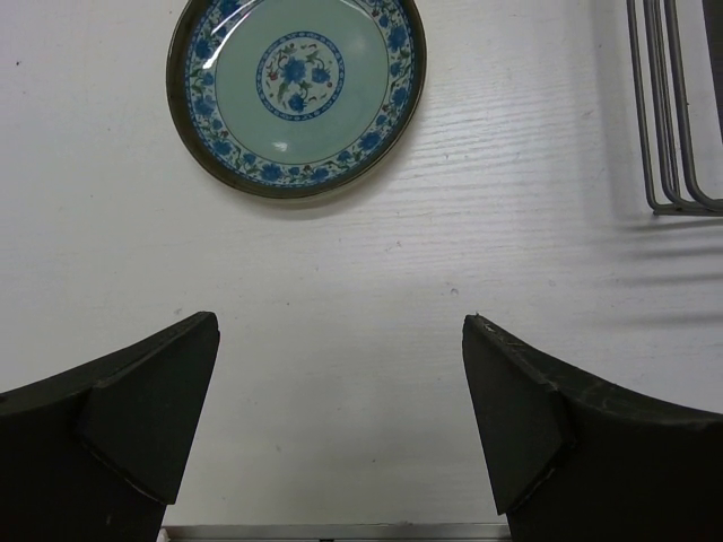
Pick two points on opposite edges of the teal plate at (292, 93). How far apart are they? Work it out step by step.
Actual size ≈ 14.6 cm
Opposite edges: (168, 98), (418, 98)
Size in pixels = 418 − 168 = 250 px
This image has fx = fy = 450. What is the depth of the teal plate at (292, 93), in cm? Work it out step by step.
Depth = focal length × actual size / size in pixels = 450 × 14.6 / 250 = 26.3 cm
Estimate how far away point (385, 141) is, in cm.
24.6
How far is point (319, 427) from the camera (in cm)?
26.5
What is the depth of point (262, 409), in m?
0.270
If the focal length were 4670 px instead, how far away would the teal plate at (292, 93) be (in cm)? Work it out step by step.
Depth = focal length × actual size / size in pixels = 4670 × 14.6 / 250 = 272.7 cm
